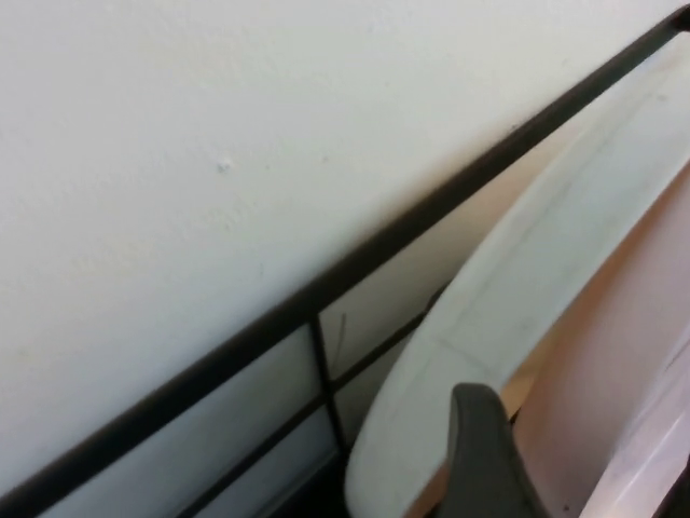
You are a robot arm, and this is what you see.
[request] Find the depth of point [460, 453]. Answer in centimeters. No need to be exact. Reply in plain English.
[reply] Roughly 9 centimetres.
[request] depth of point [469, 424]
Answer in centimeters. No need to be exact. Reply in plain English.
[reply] Approximately 10 centimetres.
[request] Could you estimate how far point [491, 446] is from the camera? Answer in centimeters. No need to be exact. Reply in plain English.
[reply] 9 centimetres.
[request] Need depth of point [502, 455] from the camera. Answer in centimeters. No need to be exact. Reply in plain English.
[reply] Looks like 9 centimetres.
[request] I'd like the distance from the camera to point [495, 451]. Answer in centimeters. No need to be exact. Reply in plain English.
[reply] About 9 centimetres from the camera.
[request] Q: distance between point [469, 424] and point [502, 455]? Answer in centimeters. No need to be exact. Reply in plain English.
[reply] Best guess: 1 centimetre.
